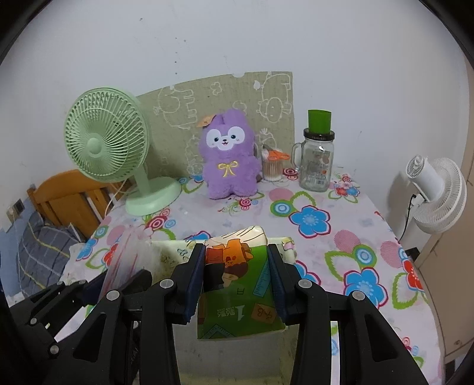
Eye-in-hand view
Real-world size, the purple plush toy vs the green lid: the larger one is the purple plush toy.
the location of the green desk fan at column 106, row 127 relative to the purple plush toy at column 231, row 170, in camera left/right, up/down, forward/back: 229 mm left, 67 mm up and 143 mm back
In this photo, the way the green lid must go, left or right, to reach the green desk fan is left.
